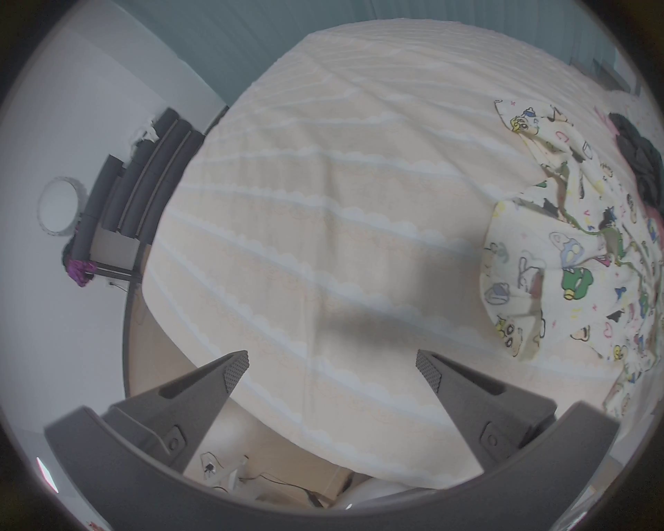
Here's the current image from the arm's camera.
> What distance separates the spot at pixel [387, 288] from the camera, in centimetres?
15.9
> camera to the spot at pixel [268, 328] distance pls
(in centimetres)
18.9
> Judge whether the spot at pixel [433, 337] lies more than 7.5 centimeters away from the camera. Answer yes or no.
Yes
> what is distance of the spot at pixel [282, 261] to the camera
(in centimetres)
20.1
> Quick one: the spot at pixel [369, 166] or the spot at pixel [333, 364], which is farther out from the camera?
spot at pixel [369, 166]
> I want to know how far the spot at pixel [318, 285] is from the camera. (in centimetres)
18.1
